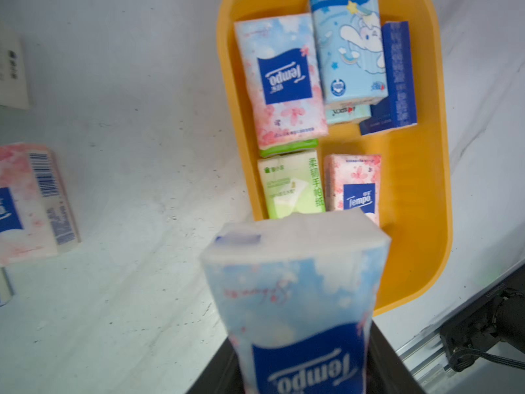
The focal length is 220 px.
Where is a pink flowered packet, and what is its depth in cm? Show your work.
Position in the image: (275, 41)
Edges: (247, 86), (318, 73)
Size in pixels = √((318 - 247)² + (86 - 73)²) = 72 px
Real size ≈ 4.8 cm
Depth = focal length · real size / size in pixels = 220 · 4.8 / 72 = 14.7 cm
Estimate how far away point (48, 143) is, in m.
0.163
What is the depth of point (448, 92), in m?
0.246
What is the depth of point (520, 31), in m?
0.259
